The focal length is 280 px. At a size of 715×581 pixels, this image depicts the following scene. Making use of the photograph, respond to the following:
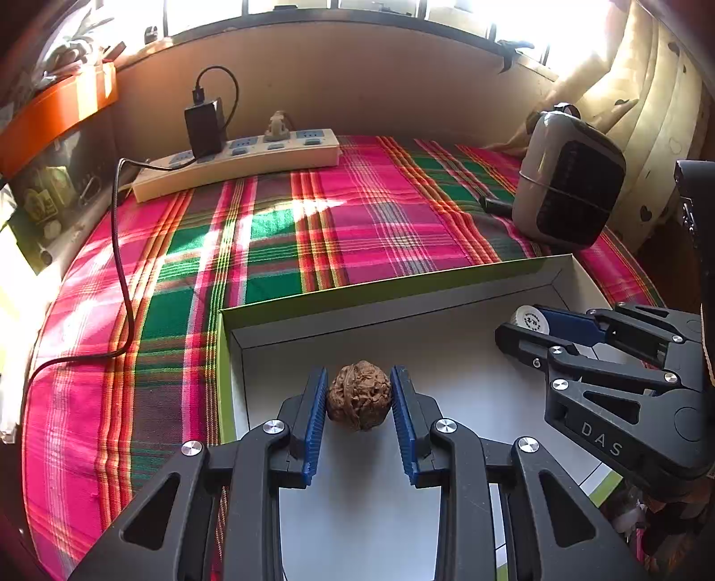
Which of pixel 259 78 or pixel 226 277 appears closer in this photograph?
pixel 226 277

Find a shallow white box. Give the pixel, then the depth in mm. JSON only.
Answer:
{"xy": [401, 291], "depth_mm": 139}

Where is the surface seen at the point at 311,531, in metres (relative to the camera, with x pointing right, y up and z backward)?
(-0.020, -0.098, -0.087)

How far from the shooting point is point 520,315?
0.144 meters

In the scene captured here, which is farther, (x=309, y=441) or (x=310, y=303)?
(x=310, y=303)

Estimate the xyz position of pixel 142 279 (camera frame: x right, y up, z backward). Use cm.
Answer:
(-16.7, 1.9, -16.5)

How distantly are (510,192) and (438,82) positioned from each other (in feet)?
0.783

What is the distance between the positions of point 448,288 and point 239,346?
4.64 inches

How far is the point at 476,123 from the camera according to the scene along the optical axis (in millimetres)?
396

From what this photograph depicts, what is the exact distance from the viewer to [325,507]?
0.313 feet

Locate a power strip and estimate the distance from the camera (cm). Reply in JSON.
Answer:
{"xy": [241, 163], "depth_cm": 25.1}

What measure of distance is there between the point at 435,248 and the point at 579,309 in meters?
0.128

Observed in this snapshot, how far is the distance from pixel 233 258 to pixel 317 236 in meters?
0.065

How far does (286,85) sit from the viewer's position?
31.8cm

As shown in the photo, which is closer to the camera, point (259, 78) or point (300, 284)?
point (300, 284)

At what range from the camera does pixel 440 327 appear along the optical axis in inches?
6.17

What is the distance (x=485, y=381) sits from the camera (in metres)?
0.137

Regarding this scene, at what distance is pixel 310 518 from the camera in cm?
9.1

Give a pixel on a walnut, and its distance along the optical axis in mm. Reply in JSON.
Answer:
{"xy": [359, 396], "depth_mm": 106}

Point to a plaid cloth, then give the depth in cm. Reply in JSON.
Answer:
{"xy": [313, 215], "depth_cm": 21.7}

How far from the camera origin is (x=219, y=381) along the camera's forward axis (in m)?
0.094
